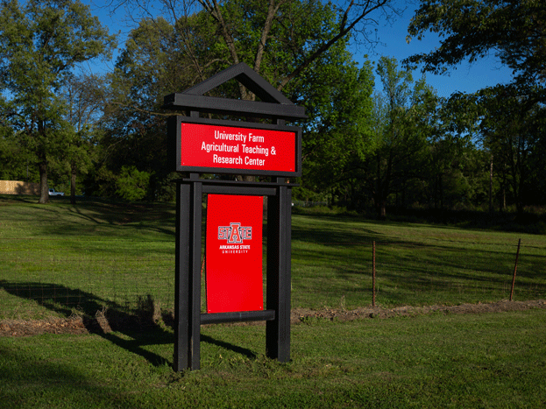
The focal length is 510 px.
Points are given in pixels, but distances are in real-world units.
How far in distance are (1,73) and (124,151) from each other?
37.5 feet

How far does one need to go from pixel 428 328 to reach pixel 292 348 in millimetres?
2573

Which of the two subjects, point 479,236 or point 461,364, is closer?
point 461,364

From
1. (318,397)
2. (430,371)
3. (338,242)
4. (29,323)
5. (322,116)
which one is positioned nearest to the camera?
(318,397)

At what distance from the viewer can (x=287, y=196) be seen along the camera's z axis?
621 centimetres

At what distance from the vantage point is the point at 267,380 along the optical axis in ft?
17.3

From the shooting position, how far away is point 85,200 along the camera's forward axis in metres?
54.9

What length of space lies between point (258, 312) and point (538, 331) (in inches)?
181

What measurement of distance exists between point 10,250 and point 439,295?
1335 cm

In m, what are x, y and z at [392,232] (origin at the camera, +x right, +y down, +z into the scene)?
(7.71, 1.81, 33.10)

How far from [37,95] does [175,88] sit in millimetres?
21058

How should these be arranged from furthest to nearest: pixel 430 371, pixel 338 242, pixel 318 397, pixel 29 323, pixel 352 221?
pixel 352 221, pixel 338 242, pixel 29 323, pixel 430 371, pixel 318 397

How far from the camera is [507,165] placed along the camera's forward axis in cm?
7154

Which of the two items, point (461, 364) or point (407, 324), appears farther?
point (407, 324)

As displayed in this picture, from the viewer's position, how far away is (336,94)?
33559 mm

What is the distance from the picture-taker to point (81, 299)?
31.1ft

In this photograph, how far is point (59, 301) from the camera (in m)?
9.28

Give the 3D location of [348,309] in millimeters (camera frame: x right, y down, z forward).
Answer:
(1387, 1937, 9404)

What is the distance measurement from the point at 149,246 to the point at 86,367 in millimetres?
15399

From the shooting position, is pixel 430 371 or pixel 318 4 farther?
pixel 318 4

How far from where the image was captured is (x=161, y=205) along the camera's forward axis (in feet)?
170

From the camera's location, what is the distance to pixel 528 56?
19161 mm

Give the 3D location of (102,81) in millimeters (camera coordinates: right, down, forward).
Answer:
(-10070, -7267, 29946)
